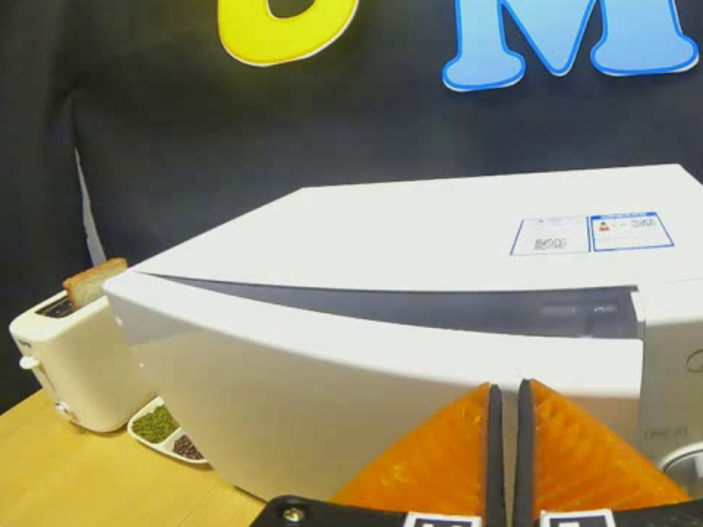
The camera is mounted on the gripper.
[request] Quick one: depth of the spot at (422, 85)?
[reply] 23.5 inches.
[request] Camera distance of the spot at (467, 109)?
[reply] 22.8 inches.
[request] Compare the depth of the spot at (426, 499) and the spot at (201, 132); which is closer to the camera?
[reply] The spot at (426, 499).
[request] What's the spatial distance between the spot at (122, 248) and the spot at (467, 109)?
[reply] 32.7 inches.
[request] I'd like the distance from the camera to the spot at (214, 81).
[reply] 29.5 inches.
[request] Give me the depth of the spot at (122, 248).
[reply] 39.8 inches.
